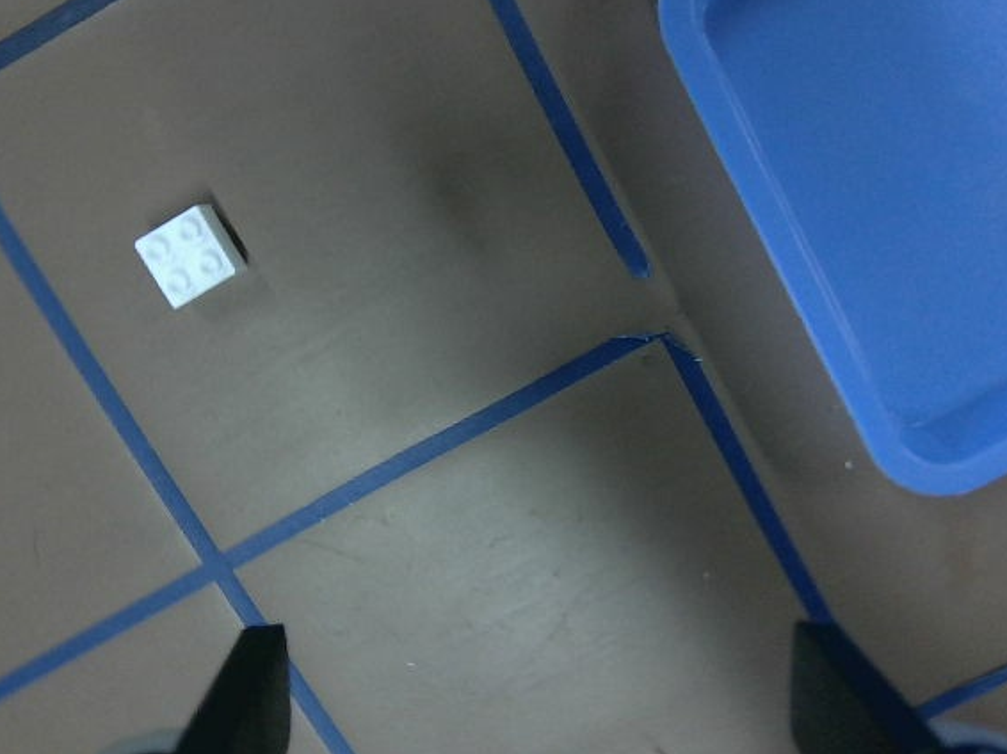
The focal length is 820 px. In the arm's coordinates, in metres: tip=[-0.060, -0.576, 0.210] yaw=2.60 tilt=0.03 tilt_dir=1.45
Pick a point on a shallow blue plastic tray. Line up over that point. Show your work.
Shallow blue plastic tray: at (856, 48)
Where the gripper would land: (505, 396)
Error right in the image ≈ 0.153 m
Error up in the image ≈ 0.151 m
Image right, in the arm's axes = (cos(yaw), sin(yaw)) = (cos(2.60), sin(2.60)) = (-0.857, 0.516)
Image up, in the arm's axes = (-sin(yaw), cos(yaw)) = (-0.516, -0.857)
Move = error right × image right + error up × image up = 0.153 × (-0.857, 0.516) + 0.151 × (-0.516, -0.857) = (-0.209, -0.050) m
New position = tip + move = (-0.060, -0.576) + (-0.209, -0.050) = (-0.269, -0.626) m
Distance to move = √((-0.209)² + (-0.050)²) = 0.215 m
Lined up to begin with (within 0.02 m)? 0.215 ≥ 0.02, so no
